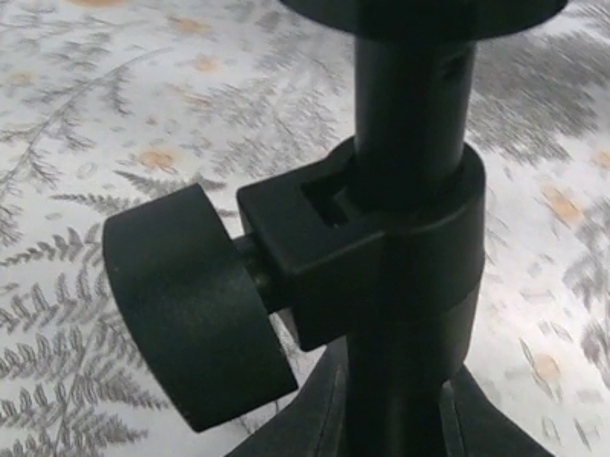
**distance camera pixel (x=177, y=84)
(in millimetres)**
355

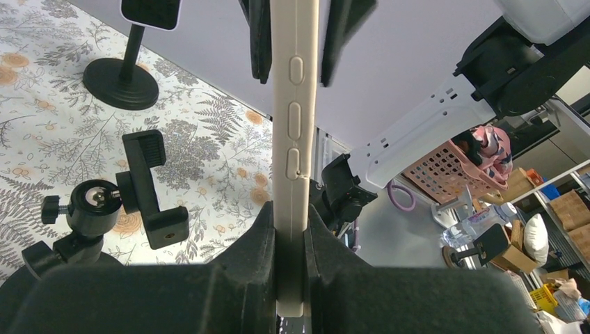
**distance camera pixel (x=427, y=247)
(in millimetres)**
756

